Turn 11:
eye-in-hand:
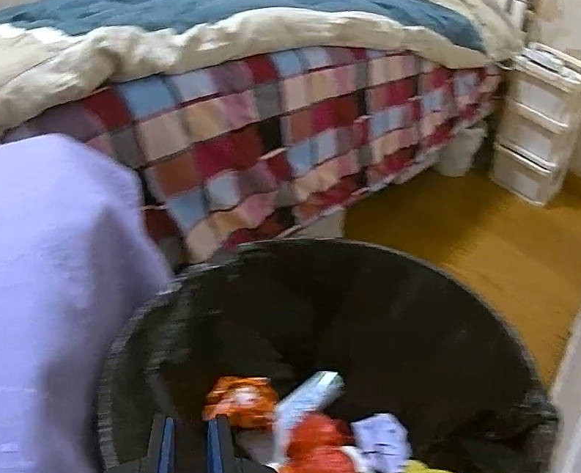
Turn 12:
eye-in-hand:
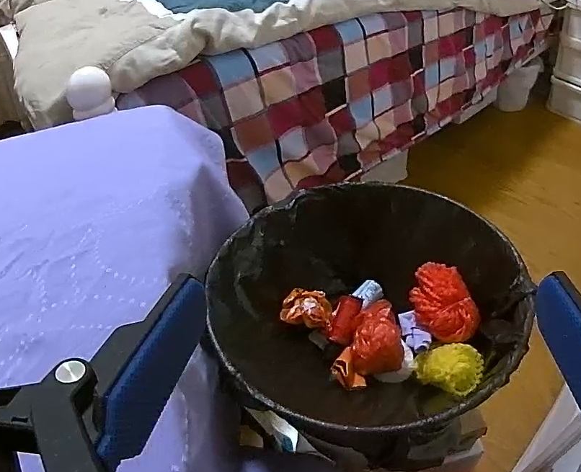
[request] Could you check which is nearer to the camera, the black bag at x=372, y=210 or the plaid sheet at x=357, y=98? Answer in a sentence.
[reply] Of the black bag at x=372, y=210 and the plaid sheet at x=357, y=98, the shallower in depth is the black bag.
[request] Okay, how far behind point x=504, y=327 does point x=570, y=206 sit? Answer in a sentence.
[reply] Behind point x=504, y=327, at a greater camera distance, sits point x=570, y=206, by 84.9 centimeters.
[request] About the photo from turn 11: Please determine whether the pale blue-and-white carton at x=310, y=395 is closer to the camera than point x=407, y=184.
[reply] Yes
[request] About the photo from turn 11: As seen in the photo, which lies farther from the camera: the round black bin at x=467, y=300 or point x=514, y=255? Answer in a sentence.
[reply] Between the round black bin at x=467, y=300 and point x=514, y=255, the object deeper in the scene is point x=514, y=255.
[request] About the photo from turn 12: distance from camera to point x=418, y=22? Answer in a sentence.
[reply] The estimated depth of point x=418, y=22 from the camera is 87.0 centimeters.
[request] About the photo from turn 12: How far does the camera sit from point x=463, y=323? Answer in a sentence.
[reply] The z-distance from the camera to point x=463, y=323 is 37.4 centimeters.
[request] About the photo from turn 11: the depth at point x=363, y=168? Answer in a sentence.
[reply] From the look of it, point x=363, y=168 is 98.4 centimeters from the camera.
